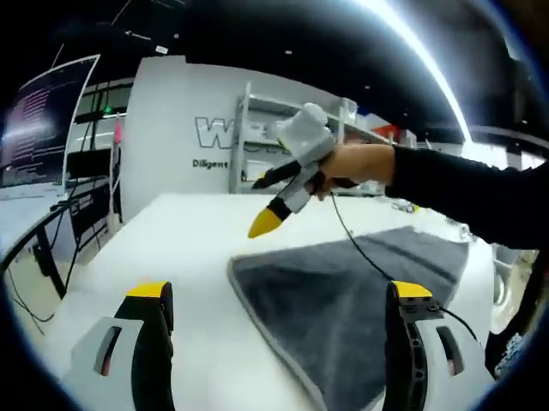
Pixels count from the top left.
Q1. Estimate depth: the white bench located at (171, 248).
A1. about 325 millimetres

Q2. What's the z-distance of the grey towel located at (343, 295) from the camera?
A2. about 233 millimetres

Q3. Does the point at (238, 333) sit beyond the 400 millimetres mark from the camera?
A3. no

